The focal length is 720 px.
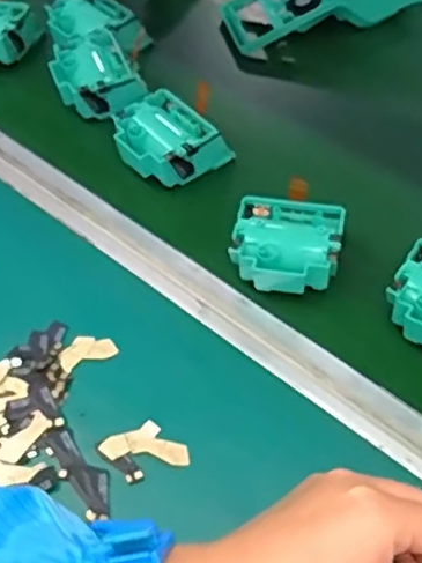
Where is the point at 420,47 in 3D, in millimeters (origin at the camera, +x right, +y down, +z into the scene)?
(202, -225, 695)

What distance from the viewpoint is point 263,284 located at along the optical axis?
0.499 meters

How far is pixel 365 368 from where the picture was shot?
1.570 feet

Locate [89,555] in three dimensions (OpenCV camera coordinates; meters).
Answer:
(-0.053, 0.119, 0.310)

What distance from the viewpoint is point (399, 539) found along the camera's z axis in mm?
289

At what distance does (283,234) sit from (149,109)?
0.177m

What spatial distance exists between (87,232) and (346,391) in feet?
0.767

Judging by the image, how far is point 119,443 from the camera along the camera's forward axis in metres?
0.443

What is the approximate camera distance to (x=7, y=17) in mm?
704

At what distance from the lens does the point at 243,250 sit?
493mm

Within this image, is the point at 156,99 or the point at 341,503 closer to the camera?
the point at 341,503

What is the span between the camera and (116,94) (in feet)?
2.053

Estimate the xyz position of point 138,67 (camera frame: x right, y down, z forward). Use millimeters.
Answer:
(-67, -198, 674)

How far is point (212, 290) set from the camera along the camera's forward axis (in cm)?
50.9

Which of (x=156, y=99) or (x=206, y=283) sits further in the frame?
(x=156, y=99)

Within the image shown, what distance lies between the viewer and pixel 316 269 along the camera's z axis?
485mm

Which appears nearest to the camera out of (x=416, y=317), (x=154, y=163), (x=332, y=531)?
(x=332, y=531)

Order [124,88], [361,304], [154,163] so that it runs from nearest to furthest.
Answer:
[361,304]
[154,163]
[124,88]

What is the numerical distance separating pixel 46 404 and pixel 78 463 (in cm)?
4.7

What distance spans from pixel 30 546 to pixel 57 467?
0.132 metres

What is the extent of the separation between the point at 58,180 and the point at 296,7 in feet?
0.993

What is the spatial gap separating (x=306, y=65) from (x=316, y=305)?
0.303 meters
